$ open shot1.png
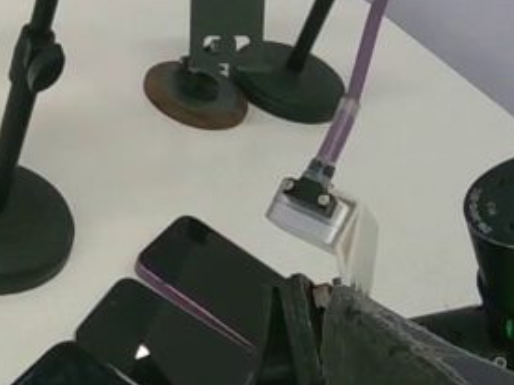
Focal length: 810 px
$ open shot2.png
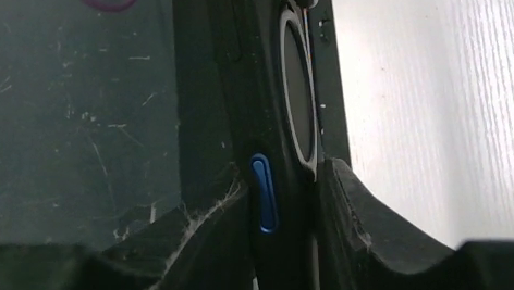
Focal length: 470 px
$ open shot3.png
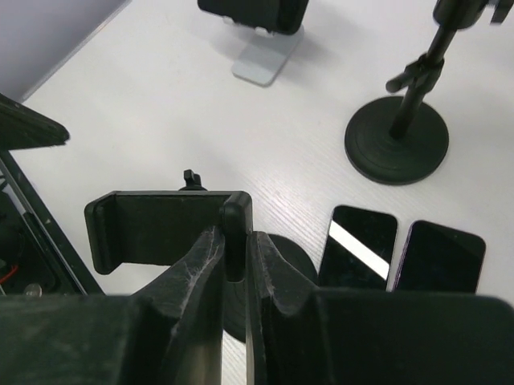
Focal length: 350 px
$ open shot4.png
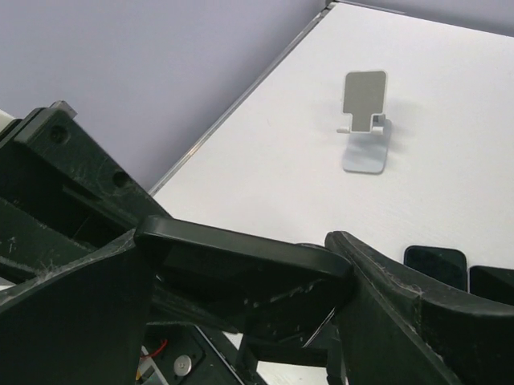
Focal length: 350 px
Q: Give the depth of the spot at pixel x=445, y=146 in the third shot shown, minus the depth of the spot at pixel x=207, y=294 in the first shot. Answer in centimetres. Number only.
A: -13.9
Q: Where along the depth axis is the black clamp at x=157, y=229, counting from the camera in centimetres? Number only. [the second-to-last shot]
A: 15.5
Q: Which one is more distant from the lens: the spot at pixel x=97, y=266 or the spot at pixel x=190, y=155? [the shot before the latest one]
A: spot at pixel x=190, y=155
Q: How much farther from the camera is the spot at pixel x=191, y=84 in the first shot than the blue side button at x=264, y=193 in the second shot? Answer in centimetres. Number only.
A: 59.1
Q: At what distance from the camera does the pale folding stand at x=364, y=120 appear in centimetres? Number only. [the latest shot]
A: 53.1
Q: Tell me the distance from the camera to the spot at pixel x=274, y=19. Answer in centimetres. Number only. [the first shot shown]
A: 87.9
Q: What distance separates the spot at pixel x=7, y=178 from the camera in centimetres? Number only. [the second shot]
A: 53.8
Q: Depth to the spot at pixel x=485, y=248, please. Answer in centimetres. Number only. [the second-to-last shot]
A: 35.2
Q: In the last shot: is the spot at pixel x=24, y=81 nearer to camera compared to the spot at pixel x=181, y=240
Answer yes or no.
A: No
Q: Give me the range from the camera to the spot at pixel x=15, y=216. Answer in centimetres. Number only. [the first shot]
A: 50.1
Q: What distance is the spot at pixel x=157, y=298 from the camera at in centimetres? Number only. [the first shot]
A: 50.7
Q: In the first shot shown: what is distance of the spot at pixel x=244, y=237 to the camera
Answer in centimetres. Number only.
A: 59.5
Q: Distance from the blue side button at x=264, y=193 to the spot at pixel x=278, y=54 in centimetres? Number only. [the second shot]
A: 3.5
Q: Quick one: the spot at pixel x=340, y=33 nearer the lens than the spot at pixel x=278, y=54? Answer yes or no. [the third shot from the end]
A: No
